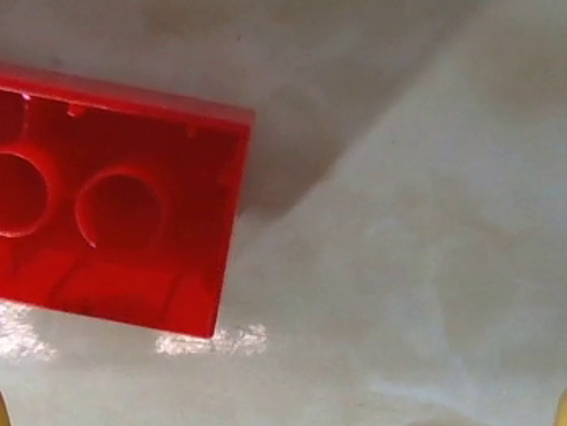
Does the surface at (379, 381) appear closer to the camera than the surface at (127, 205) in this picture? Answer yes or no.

no

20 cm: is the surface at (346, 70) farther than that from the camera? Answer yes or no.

no

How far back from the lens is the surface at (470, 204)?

10.9 cm

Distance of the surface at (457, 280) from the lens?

11.3 cm

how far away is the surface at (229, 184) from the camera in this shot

8.9 cm

